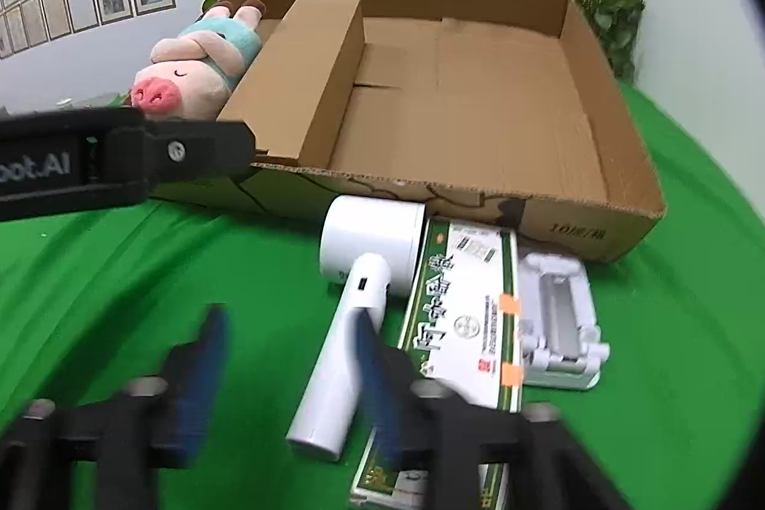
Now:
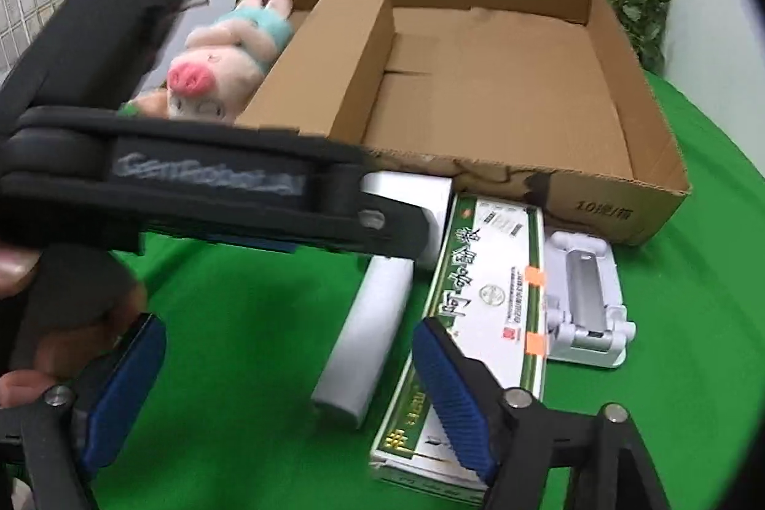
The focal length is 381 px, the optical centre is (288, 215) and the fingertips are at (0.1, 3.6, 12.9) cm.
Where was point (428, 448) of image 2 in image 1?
[408, 483]
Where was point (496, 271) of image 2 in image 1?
[470, 300]
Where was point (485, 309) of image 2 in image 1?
[460, 341]
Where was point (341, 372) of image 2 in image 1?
[314, 406]
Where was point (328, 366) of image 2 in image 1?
[302, 404]
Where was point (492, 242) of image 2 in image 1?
[466, 269]
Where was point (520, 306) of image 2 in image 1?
[495, 336]
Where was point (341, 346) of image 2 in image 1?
[314, 381]
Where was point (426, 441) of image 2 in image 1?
[406, 477]
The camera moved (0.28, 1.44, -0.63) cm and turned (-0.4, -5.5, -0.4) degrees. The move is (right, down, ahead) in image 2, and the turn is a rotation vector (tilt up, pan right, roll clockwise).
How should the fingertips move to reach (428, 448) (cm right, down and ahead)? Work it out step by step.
Match in image 1: (408, 483)
Lens distortion: too large to triangulate
Estimated depth ≈ 11.0 cm
Right of the camera ≈ 5.0 cm
Down from the camera ≈ 8.3 cm
From the fingertips = (right, down, depth) - fingertips = (5.0, 8.3, 11.0) - (0.1, 3.6, 12.9) = (4.9, 4.7, -1.9) cm
If I closed now, would that point be between the fingertips? no
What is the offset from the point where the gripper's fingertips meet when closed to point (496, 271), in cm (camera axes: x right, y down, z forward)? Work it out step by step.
Match in image 1: (470, 300)
Lens distortion: too large to triangulate
Estimated depth ≈ 17.0 cm
Right of the camera ≈ 10.5 cm
Down from the camera ≈ 2.8 cm
From the fingertips = (right, down, depth) - fingertips = (10.5, 2.8, 17.0) - (0.1, 3.6, 12.9) = (10.4, -0.8, 4.1) cm
If I closed now, would that point be between the fingertips? no
